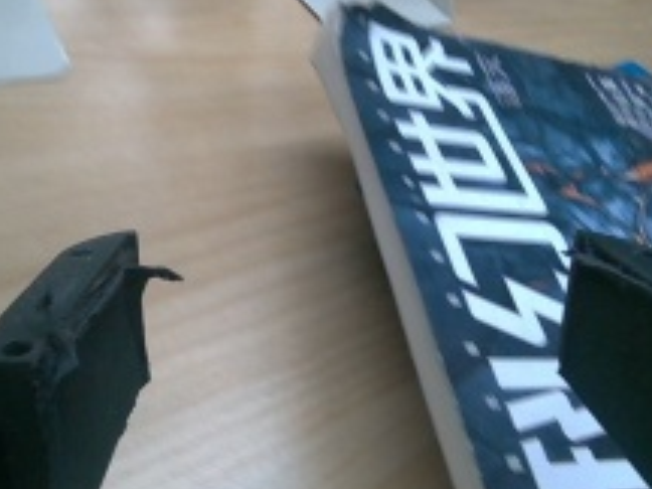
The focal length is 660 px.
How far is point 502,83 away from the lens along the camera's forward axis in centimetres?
24.1

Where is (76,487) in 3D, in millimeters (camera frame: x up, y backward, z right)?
(-28, -73, -29)

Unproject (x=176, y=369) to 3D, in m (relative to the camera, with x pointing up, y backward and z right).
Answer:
(-0.035, -0.182, -0.042)

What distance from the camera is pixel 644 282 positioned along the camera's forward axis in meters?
0.086

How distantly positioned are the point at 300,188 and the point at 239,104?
4.9cm

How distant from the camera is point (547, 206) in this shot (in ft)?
0.650

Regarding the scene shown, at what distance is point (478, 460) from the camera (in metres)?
0.132

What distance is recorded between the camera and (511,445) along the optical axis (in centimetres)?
13.7

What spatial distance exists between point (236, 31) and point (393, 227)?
170mm

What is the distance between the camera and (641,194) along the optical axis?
0.722 feet

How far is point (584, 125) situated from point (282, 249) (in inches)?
4.62

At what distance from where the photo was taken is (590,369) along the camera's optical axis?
3.76 inches

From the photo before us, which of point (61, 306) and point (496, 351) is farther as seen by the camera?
point (496, 351)

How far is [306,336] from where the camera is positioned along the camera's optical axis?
0.204 m

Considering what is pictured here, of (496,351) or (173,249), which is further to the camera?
(173,249)

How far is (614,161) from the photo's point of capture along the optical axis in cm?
22.9

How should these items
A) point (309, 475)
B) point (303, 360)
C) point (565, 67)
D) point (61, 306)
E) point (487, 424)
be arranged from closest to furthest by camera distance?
point (61, 306) < point (487, 424) < point (309, 475) < point (303, 360) < point (565, 67)

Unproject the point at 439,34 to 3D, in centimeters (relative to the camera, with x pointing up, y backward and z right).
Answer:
(7.8, -24.7, 4.2)

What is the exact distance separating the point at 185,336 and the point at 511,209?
10.1 cm

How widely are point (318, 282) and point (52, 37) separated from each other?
145 millimetres

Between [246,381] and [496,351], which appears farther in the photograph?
[246,381]

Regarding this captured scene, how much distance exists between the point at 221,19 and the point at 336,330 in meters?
0.168

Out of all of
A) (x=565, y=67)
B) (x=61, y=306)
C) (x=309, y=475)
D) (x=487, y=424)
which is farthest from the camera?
(x=565, y=67)
